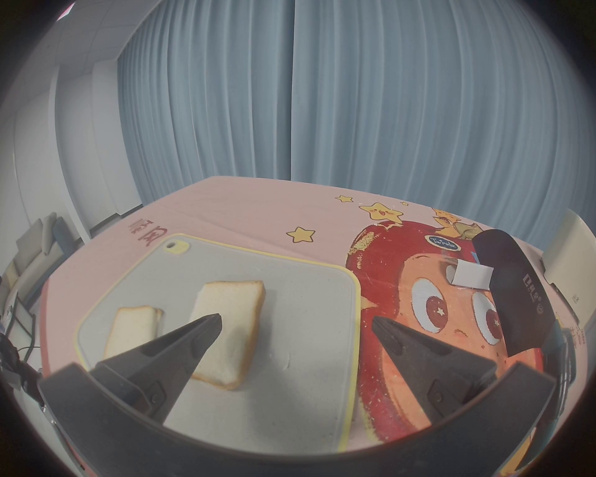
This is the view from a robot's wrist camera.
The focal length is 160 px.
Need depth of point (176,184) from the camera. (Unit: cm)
It's 144.1 cm away.

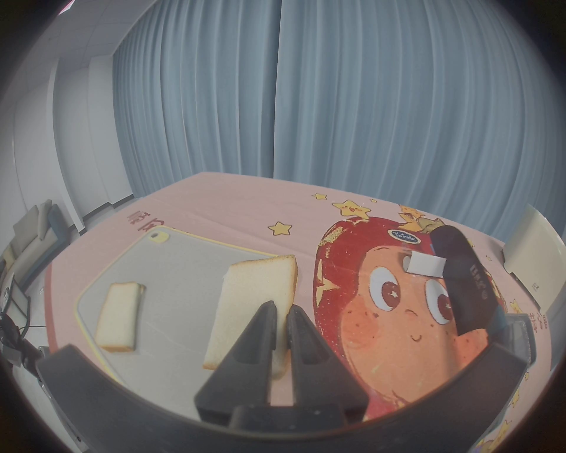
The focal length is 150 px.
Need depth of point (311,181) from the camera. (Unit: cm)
It's 90.1 cm away.

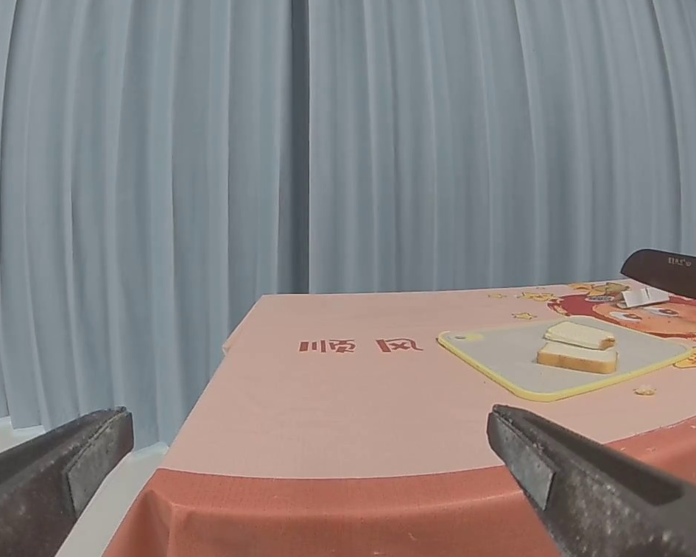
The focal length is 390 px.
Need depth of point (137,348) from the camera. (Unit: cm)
It's 127.3 cm away.

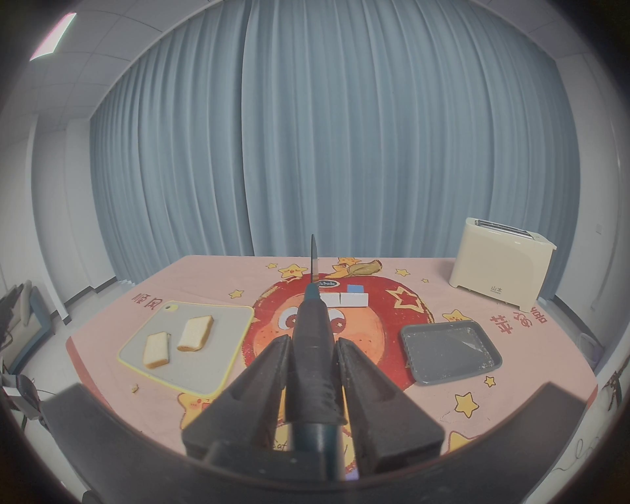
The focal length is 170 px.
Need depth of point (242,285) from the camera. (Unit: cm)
It's 42.2 cm away.

